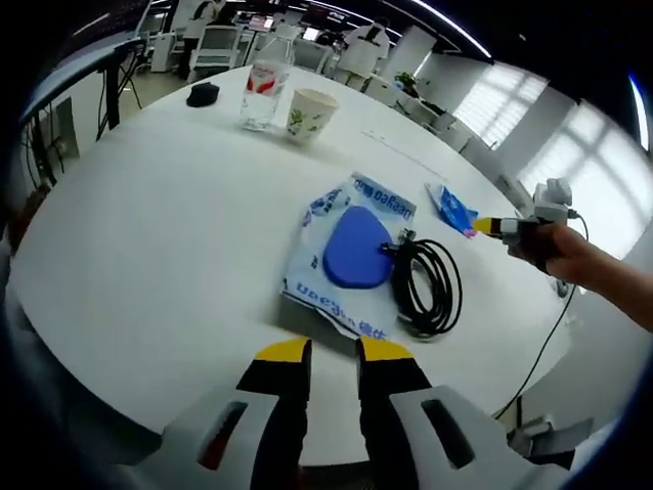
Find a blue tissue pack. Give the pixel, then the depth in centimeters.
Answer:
[452, 209], 38.9 centimeters

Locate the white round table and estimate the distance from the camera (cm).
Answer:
(153, 225), 15.3 cm

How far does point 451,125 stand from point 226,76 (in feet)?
10.605

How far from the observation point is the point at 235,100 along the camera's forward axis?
34.3 cm

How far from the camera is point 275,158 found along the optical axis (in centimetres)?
27.4

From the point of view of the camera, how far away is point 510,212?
903mm

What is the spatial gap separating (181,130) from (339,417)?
39.5 cm

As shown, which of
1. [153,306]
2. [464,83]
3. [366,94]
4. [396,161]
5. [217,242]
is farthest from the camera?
[464,83]

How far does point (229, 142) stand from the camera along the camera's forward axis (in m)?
0.258

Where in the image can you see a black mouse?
(204, 94)

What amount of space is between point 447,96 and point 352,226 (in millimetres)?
5691

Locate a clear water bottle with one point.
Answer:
(263, 92)

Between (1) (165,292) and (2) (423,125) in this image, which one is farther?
(2) (423,125)

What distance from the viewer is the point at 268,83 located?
23.1 centimetres

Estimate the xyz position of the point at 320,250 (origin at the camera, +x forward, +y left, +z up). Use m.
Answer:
(0.207, 0.005, -0.005)

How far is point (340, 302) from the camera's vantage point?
0.179 meters

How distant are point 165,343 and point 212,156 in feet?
0.722

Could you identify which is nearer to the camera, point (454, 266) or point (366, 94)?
point (454, 266)

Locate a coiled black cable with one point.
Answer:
(430, 286)

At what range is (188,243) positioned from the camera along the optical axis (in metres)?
0.161

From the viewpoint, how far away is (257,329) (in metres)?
0.149

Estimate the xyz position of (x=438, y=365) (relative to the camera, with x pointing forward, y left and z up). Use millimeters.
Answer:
(187, -122, -133)

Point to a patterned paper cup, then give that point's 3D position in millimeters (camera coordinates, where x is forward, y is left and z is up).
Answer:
(309, 113), at (267, 25, 188)
